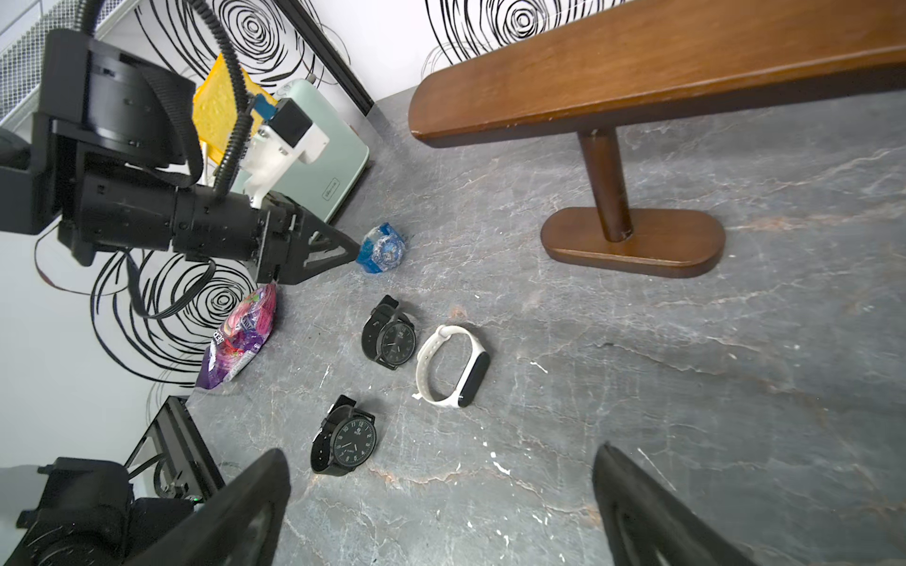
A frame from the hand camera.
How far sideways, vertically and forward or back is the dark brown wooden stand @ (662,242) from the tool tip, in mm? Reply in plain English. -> 154 millimeters to the right, 11 millimeters up and 152 millimeters forward in the hand's frame.
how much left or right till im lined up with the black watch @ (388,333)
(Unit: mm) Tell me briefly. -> For the black watch @ (388,333): 55 millimeters to the left.
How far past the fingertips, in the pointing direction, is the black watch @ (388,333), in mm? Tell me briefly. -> Still 187 millimeters.
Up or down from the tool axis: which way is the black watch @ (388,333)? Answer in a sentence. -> To aim directly at the black watch @ (388,333), the end effector must shift, in its own frame, down.
